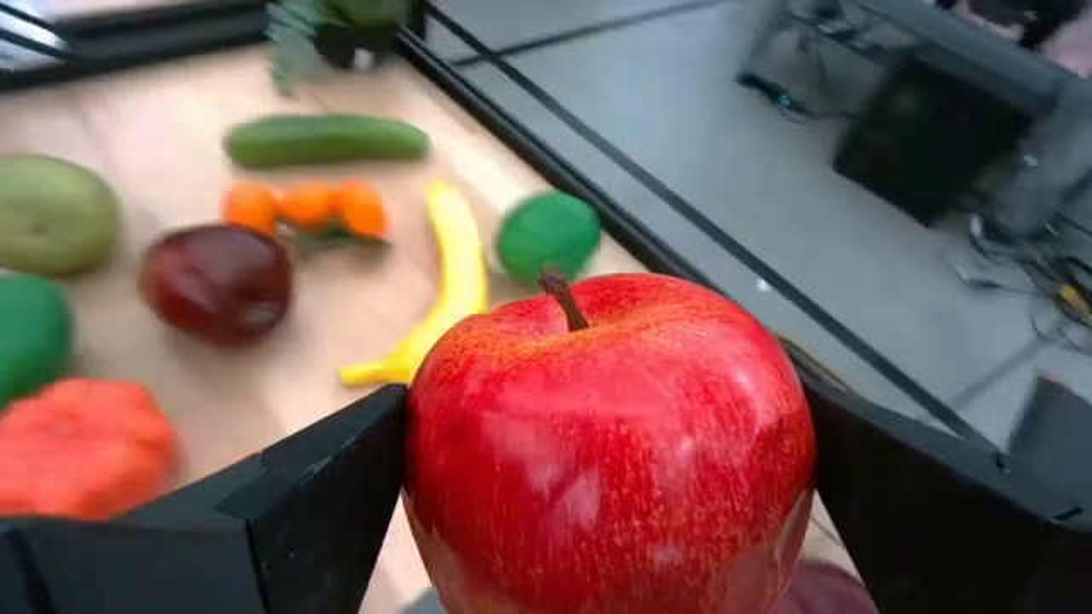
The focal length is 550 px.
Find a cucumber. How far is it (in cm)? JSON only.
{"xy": [278, 139], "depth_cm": 44.4}
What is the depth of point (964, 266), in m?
1.98
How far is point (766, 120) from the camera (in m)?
2.38
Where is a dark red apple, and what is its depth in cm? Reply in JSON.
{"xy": [217, 266], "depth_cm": 31.4}
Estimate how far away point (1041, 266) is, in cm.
206.0
